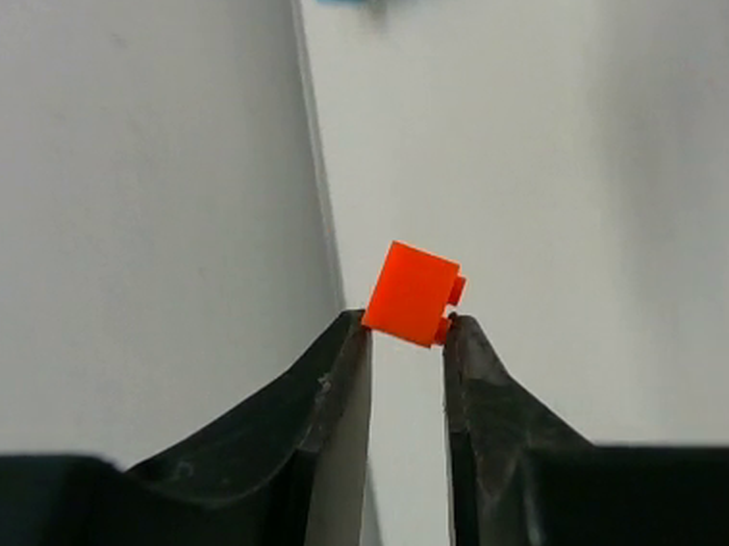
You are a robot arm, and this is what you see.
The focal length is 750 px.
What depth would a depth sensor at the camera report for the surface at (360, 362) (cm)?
About 11.8 cm
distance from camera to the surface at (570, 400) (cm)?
About 39.6 cm
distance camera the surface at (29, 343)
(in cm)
About 57.9 cm
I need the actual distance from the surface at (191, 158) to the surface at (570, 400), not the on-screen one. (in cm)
About 39.5 cm
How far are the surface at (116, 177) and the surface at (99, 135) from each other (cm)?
About 3.6 cm
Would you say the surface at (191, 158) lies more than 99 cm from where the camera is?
No
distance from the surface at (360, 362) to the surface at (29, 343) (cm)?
About 52.4 cm
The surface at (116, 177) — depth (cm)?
About 62.0 cm
